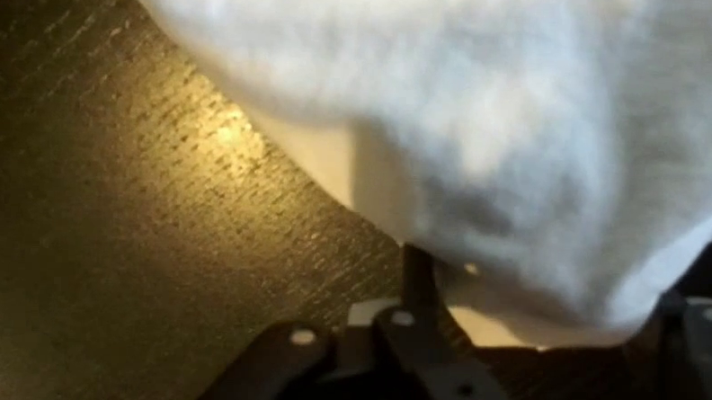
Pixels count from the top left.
1. Which one is closer up, point 316,198 or the towel near 526,62?
The towel near 526,62
2. Would point 458,253 be more than 300 mm from the camera in this shot?
No
3. If you measured straight from point 458,253 to the towel near 526,62 with a ruler, what would you get?
Roughly 43 mm
4. How far is point 542,137 to point 216,324?
Roughly 114 mm
5. Q: distance between point 136,216 and point 139,336?
Roughly 41 mm
6. Compare the depth of point 139,336 and point 542,137; which is closer to the camera?
Point 542,137
7. Estimate the camera's range to point 216,324.
Roughly 197 mm
